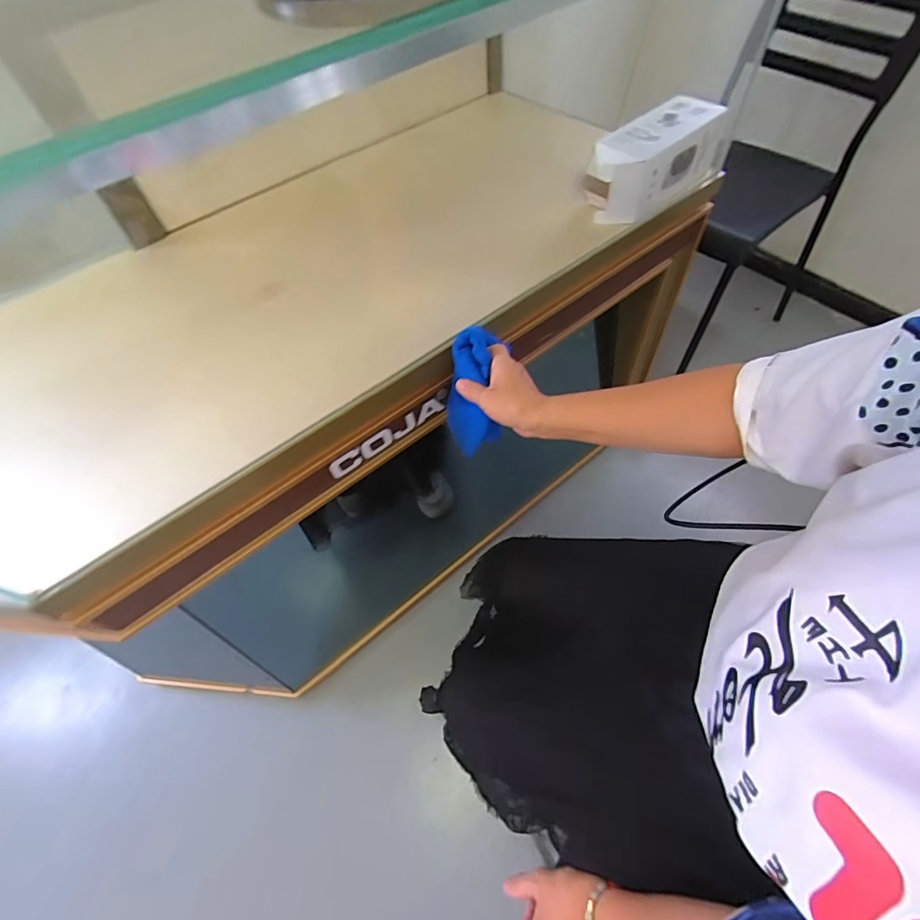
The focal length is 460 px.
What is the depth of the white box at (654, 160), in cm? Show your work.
Edges: (584, 190), (727, 110)
Real size ~ 22.3 cm
Size in the image = sqrt((727 - 584)**2 + (190 - 110)**2) = 164 px
Distance = focal length * real size / size in the image = 460 * 22.3 / 164 = 62.5 cm
